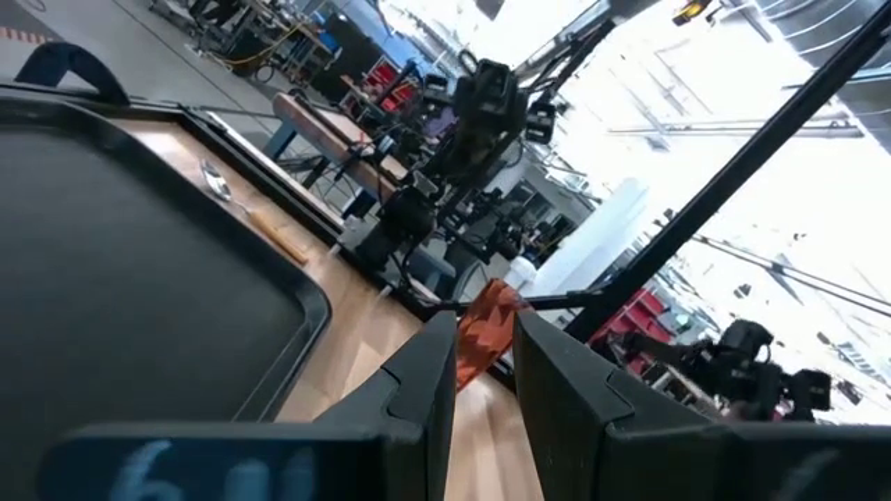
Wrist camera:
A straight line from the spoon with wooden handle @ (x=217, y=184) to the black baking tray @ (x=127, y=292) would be 11.4 in long.
